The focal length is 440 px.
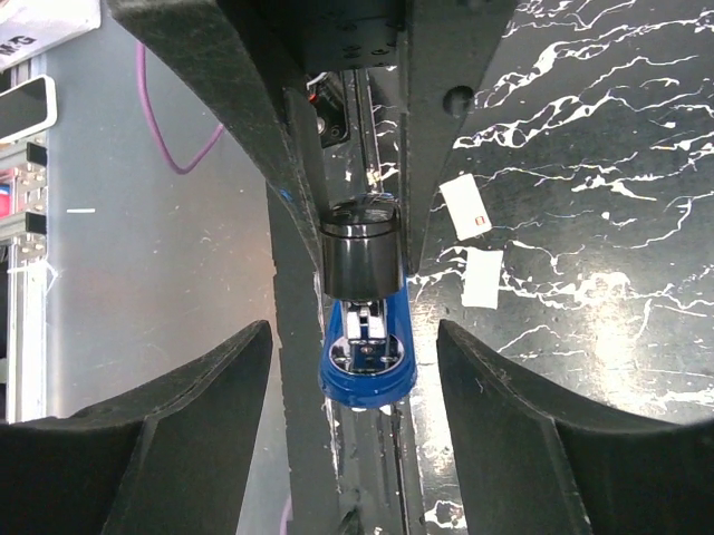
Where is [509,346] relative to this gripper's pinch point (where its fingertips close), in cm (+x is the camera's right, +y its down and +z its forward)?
(13.9, 4.7, 24.5)

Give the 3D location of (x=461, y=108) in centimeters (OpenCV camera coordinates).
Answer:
(2.7, -4.3, 11.4)

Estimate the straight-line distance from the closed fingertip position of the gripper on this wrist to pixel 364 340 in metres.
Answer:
0.009

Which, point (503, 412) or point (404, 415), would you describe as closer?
point (503, 412)

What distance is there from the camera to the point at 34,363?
625mm

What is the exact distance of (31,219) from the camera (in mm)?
634

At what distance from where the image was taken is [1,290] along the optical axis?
68.1 cm

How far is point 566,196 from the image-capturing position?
1.280 feet

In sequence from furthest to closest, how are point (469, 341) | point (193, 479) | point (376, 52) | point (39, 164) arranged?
1. point (39, 164)
2. point (376, 52)
3. point (469, 341)
4. point (193, 479)

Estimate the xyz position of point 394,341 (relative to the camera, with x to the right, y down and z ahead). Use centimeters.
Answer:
(1.3, 2.5, 15.9)

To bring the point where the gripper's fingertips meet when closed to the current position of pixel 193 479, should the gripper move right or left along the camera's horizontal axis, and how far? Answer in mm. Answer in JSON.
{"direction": "left", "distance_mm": 29}

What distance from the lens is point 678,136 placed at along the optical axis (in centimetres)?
36.3

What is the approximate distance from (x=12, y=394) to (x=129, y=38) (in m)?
0.55

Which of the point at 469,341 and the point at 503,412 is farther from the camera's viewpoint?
the point at 469,341

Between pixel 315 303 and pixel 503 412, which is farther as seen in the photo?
pixel 315 303

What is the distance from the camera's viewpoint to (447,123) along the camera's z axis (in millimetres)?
117

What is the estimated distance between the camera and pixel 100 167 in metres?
0.61

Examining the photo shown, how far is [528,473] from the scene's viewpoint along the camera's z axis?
7.1cm

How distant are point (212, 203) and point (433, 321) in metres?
0.30

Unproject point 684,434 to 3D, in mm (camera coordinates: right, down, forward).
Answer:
(31, 15, 41)

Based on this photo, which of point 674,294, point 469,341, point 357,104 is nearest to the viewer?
point 469,341

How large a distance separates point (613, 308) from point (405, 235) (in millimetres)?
297

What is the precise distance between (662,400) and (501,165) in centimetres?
24.1

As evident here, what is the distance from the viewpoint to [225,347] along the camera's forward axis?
0.12 m

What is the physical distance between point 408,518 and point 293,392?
6.55 inches

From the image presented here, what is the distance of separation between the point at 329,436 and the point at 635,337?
297mm

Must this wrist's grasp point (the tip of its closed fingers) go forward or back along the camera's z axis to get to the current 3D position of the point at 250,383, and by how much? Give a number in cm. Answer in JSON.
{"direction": "back", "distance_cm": 2.9}
